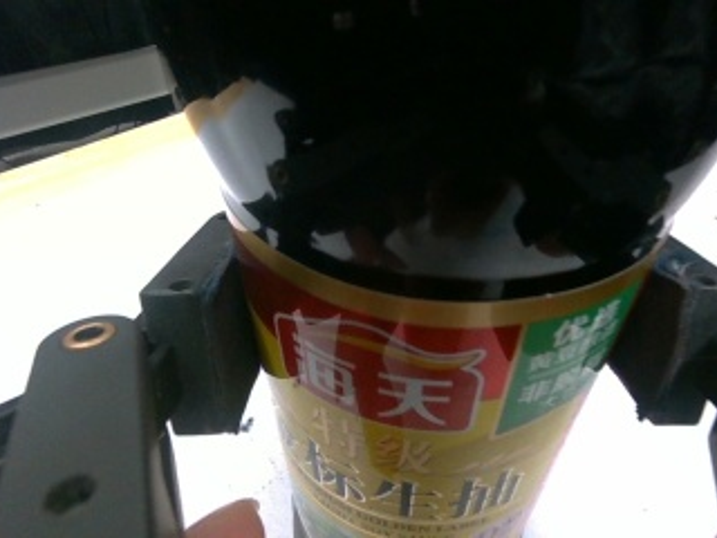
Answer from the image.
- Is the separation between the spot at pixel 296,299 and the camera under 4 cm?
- No
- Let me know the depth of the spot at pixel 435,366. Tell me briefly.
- Looks like 7.1 cm.
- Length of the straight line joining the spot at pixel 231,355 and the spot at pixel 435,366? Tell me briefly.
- About 3.5 cm, straight-line.
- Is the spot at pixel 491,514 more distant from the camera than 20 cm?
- No
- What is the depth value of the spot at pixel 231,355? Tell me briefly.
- Somewhere near 8.4 cm.
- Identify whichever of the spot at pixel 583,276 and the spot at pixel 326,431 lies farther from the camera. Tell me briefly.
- The spot at pixel 326,431, I'd say.
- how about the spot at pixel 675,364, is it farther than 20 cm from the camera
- No
